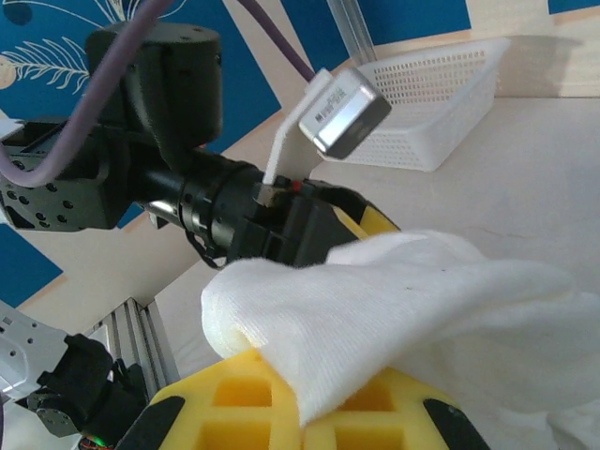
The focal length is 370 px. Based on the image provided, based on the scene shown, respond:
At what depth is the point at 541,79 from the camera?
57.0 cm

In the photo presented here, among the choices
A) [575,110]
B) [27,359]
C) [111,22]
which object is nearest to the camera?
[27,359]

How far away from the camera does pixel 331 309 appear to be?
79 mm

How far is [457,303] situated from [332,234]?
0.274ft

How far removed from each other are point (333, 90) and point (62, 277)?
2.231ft

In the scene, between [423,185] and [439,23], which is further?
[439,23]

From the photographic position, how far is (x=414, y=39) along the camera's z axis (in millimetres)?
713

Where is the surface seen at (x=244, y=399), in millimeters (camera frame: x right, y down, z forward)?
(-11, 35, 74)

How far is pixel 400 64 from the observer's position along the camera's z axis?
28.98 inches

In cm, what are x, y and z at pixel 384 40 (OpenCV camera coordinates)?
(18.4, -39.1, 77.7)

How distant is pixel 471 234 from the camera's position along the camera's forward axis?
446 mm

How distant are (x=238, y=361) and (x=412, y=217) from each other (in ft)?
1.571

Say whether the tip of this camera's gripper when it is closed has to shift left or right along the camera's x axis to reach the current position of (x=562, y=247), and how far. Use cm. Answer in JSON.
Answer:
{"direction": "right", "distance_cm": 27.0}

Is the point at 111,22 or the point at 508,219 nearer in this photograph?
the point at 508,219

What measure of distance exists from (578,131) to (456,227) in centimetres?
21.9

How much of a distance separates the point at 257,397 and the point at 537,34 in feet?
2.170

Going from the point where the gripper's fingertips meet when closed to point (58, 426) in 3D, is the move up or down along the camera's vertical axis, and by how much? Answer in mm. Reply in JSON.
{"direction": "down", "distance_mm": 187}

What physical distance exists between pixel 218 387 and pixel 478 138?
2.048 feet

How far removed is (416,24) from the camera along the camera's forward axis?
689 mm

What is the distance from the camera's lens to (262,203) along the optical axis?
0.182 metres

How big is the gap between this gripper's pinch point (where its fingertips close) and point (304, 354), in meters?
0.025

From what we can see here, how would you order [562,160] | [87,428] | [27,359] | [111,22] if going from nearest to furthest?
1. [27,359]
2. [87,428]
3. [562,160]
4. [111,22]

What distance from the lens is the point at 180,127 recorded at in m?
0.202

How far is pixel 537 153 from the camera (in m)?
0.496

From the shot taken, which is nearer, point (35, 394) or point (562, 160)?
point (35, 394)

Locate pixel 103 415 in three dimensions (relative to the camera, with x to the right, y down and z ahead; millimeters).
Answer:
(-227, 223, 426)

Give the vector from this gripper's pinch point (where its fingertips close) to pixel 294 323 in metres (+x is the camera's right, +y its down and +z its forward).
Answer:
(-0.002, -0.013, -0.018)
